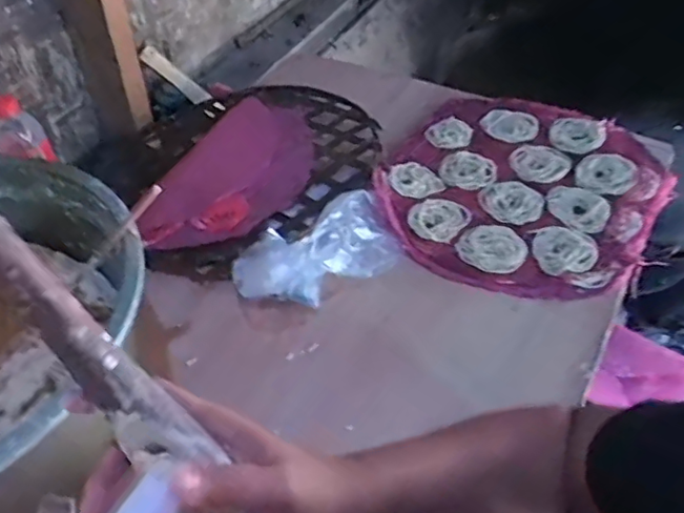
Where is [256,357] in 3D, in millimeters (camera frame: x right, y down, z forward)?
(-96, 114, 696)

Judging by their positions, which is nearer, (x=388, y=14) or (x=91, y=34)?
(x=91, y=34)

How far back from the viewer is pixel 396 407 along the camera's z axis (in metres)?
0.64

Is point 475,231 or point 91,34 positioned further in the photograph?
point 91,34

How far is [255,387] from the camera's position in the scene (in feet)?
2.22

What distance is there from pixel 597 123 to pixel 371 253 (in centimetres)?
37.9

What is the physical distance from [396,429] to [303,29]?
1.01 m

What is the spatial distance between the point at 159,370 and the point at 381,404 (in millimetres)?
245

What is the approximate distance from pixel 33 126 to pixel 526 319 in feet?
2.23

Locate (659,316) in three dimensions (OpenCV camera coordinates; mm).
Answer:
(835, 159, 1679)

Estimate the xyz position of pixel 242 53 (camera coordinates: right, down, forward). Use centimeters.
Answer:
(-21.1, -42.9, 130.6)

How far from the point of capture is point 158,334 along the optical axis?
707 millimetres

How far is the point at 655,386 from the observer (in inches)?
54.89

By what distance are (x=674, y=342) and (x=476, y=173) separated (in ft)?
3.84

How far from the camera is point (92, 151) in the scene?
103.2 centimetres

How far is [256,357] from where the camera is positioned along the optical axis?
69.6 centimetres

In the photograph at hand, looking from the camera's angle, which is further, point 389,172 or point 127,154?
point 127,154

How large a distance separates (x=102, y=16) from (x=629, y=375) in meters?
1.25

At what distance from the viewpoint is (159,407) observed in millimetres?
291

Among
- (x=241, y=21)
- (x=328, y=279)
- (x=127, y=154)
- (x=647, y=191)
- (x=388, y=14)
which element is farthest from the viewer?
(x=388, y=14)

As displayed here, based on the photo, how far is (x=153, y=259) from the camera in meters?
0.77

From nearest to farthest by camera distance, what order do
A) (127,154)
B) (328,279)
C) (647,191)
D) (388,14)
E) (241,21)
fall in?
(328,279)
(647,191)
(127,154)
(241,21)
(388,14)

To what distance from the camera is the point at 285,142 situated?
0.86m
